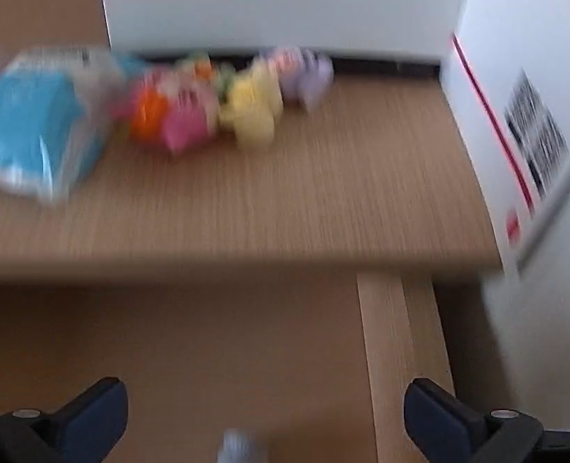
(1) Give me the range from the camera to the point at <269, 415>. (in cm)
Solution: Depth: 30.1 centimeters.
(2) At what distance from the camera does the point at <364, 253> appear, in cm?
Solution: Approximately 23.2 centimeters.
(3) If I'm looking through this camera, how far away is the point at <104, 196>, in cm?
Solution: About 24.6 centimeters from the camera.
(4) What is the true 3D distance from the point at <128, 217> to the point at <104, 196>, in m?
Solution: Roughly 0.020 meters.
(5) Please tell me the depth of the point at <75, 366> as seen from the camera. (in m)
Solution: Maybe 0.311 meters.
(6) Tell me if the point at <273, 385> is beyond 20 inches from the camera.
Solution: no
